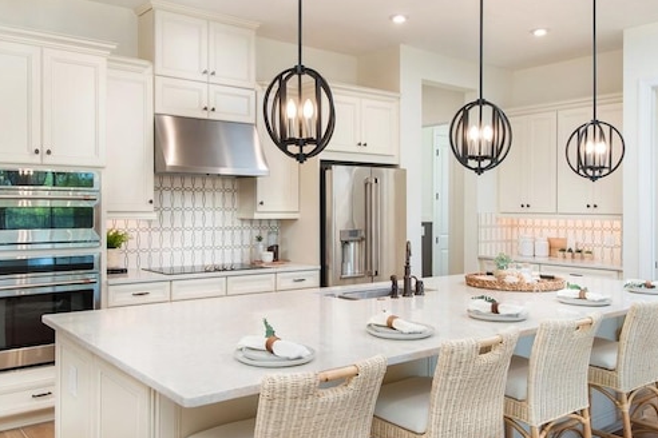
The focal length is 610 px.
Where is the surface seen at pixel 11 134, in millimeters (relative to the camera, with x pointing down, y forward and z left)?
(-515, 3675, 1927)

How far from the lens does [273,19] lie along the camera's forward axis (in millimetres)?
4945

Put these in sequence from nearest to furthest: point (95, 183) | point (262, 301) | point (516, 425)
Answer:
point (516, 425) → point (262, 301) → point (95, 183)

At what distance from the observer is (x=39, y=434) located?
3680 millimetres

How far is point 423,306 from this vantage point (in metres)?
3.13

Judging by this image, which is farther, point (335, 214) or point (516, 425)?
point (335, 214)

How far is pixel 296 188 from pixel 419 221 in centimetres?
138

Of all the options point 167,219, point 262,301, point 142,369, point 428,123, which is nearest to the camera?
point 142,369

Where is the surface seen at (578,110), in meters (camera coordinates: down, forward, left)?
(-1.07, 5.98, -2.44)

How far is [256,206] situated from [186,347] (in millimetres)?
3007

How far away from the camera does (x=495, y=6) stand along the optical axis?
15.2ft

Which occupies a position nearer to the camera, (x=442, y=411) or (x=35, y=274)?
(x=442, y=411)

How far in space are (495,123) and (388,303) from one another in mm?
1185

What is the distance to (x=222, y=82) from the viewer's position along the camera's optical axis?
15.9 feet

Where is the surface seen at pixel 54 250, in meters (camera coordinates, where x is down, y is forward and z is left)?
(0.20, 3.80, 1.71)

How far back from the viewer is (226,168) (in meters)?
4.64

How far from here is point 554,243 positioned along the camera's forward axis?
21.4 ft

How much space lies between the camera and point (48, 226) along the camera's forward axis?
3800 millimetres

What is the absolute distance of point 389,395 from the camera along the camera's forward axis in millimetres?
2334

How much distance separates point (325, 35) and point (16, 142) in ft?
9.15

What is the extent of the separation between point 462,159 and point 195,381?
2.23 m

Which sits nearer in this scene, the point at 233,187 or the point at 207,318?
the point at 207,318

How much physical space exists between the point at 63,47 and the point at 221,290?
200cm
